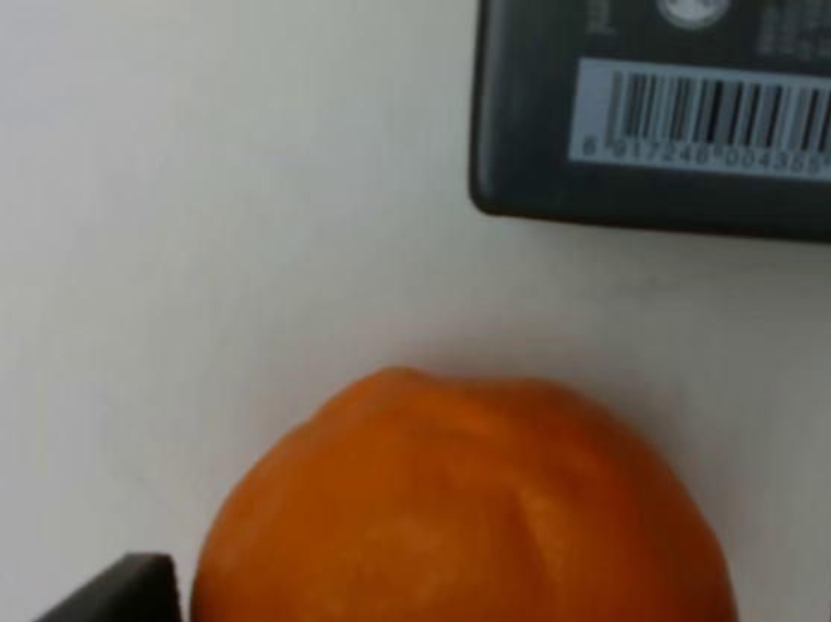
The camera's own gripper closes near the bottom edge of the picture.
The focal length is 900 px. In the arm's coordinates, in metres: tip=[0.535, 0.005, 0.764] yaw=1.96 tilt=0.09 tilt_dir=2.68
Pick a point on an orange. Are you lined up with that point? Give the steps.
Orange: at (464, 552)
Going straight down, the gripper lands at: (512, 596)
Gap right in the image ≈ -0.007 m
Gap up in the image ≈ 0.012 m
Image right, in the arm's axes = (cos(yaw), sin(yaw)) = (cos(1.96), sin(1.96)) = (-0.379, 0.925)
Image up, in the arm's axes = (-sin(yaw), cos(yaw)) = (-0.925, -0.379)
Move = gap right × image right + gap up × image up = -0.007 × (-0.379, 0.925) + 0.012 × (-0.925, -0.379) = (-0.008, -0.011) m
Target = tip + move = (0.535, 0.005) + (-0.008, -0.011) = (0.527, -0.006) m
Distance to move = √((-0.008)² + (-0.011)²) = 0.014 m
Lined up (within 0.02 m)? 0.014 < 0.02, so yes
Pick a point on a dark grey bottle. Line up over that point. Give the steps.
Dark grey bottle: at (718, 120)
Going straight down, the gripper lands at: (512, 596)
Gap right in the image ≈ 0.029 m
Gap up in the image ≈ 0.060 m
Image right, in the arm's axes = (cos(yaw), sin(yaw)) = (cos(1.96), sin(1.96)) = (-0.379, 0.925)
Image up, in the arm's axes = (-sin(yaw), cos(yaw)) = (-0.925, -0.379)
Move = gap right × image right + gap up × image up = 0.029 × (-0.379, 0.925) + 0.060 × (-0.925, -0.379) = (-0.066, 0.004) m
Target = tip + move = (0.535, 0.005) + (-0.066, 0.004) = (0.469, 0.009) m
Distance to move = √((-0.066)² + 0.004²) = 0.066 m
Lined up already (within 0.02 m)? 0.066 ≥ 0.02, so no
